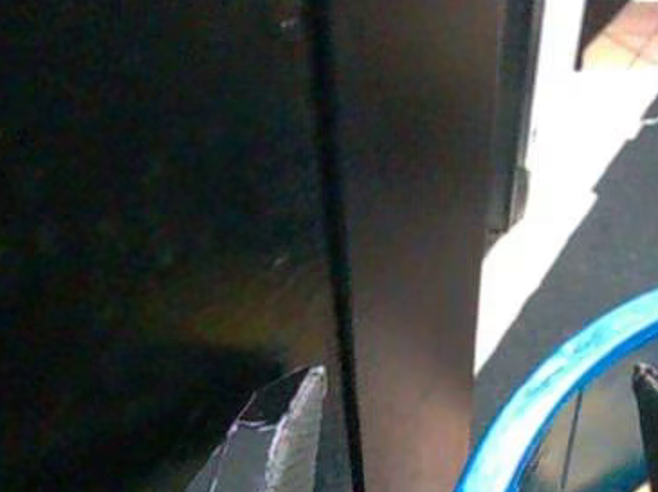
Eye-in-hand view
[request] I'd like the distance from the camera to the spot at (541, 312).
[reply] 95.9 centimeters.
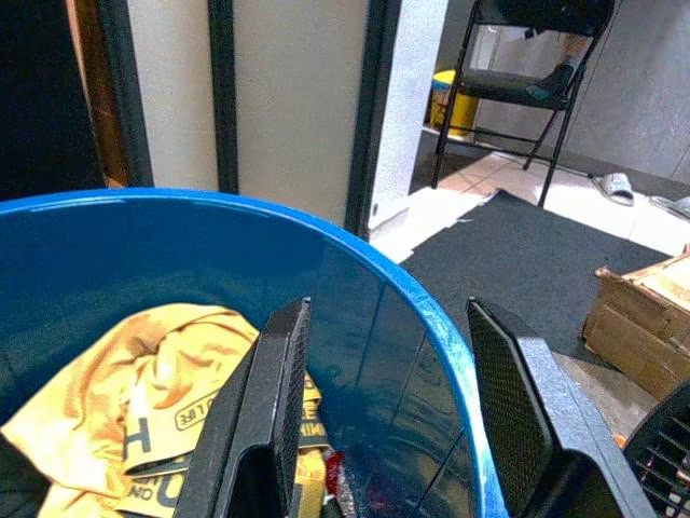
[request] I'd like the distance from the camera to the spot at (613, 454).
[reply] 6.5 centimeters.
